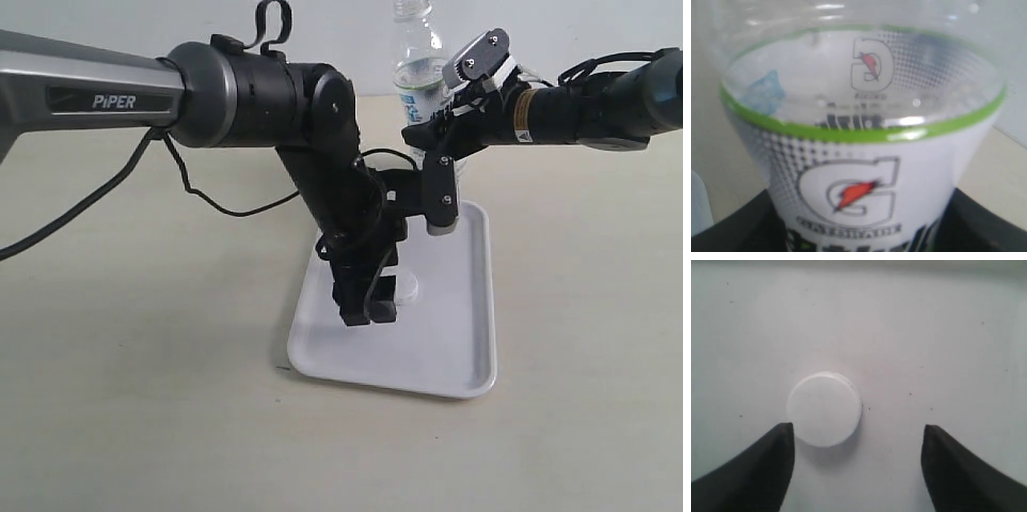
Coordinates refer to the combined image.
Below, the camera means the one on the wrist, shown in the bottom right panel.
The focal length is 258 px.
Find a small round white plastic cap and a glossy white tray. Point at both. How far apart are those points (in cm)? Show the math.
Small round white plastic cap: at (825, 408), depth ≈ 15.2 cm
Glossy white tray: at (943, 338), depth ≈ 15.3 cm
Difference in the image plane ≈ 8.1 cm
Depth difference = 15.3 - 15.2 = 0.1 cm
Distance = √(difference in the image plane² + depth difference²) = √(8.1² + 0.1²) = 8.1 cm
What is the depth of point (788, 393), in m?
0.164
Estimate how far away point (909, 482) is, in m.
0.158
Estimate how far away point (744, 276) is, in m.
0.166
